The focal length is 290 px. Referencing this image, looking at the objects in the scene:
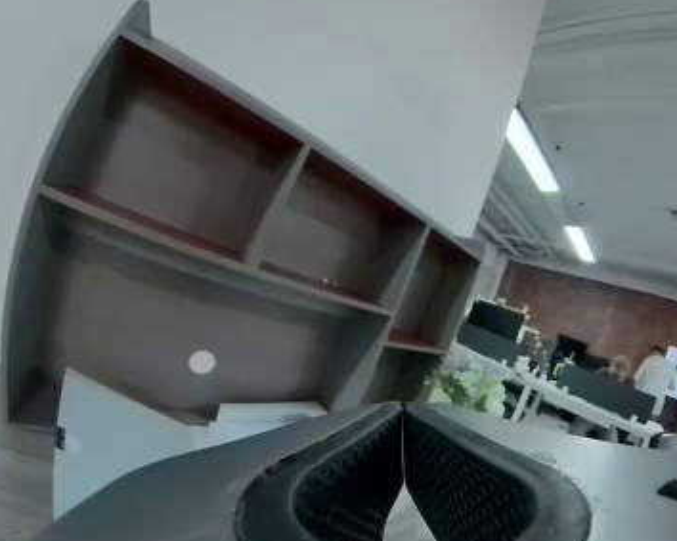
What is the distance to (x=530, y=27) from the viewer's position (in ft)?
2.762

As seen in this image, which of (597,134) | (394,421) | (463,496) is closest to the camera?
(463,496)

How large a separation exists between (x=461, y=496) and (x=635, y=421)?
2.731 m

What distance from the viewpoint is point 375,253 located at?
2.280 feet

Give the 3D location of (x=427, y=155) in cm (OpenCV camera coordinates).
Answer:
(23.0, -31.0, 71.3)

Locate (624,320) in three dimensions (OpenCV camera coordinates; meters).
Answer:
(4.657, 0.883, 3.343)

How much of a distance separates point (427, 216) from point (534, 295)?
211.14 inches

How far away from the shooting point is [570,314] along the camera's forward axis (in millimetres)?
4046

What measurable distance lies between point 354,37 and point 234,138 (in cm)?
35.4

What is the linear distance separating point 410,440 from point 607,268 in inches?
223.82

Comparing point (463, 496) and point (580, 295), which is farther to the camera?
point (580, 295)

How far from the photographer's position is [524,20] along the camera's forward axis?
2.665ft

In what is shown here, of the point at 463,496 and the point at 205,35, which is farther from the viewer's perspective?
the point at 205,35

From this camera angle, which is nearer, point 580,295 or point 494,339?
point 494,339

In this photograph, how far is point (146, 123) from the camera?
0.412 meters

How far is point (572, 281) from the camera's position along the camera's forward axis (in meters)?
4.138

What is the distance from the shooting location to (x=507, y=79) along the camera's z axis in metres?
0.821

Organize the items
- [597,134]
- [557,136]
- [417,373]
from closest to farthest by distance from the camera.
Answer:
[417,373] < [597,134] < [557,136]

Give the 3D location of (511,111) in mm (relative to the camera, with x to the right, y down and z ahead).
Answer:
(624, -601, 867)

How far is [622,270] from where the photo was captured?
338.2 centimetres

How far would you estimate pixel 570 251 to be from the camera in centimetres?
377.0

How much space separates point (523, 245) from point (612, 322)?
6.904 feet

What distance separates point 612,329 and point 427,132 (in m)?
5.283
